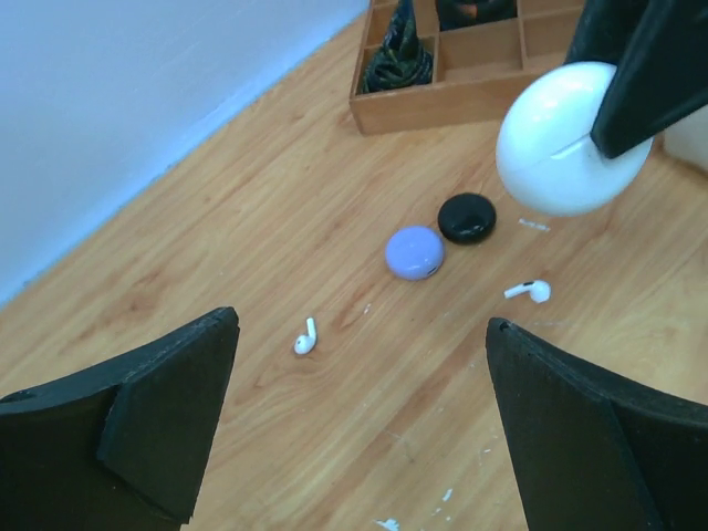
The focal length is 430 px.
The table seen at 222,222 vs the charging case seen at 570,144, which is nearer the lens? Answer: The charging case
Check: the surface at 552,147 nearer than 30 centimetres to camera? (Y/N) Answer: Y
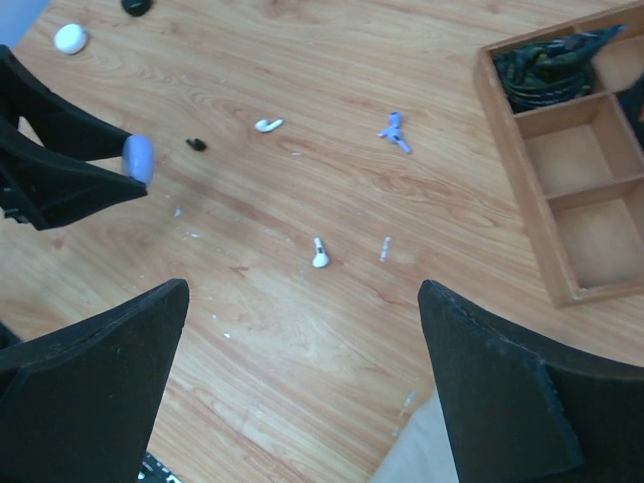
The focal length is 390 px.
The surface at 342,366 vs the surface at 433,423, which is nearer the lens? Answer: The surface at 433,423
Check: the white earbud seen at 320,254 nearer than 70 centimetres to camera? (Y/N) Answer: Y
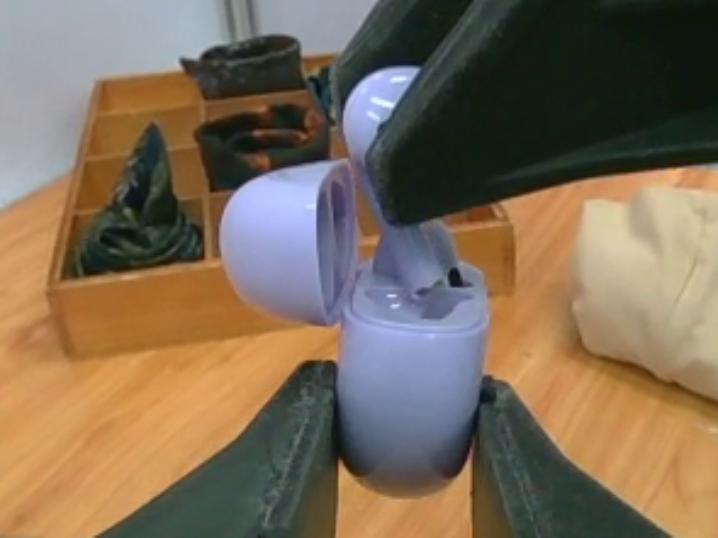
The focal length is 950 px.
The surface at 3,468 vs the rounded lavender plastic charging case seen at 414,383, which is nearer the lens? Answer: The rounded lavender plastic charging case seen at 414,383
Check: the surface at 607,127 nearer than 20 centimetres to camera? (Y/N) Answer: Y
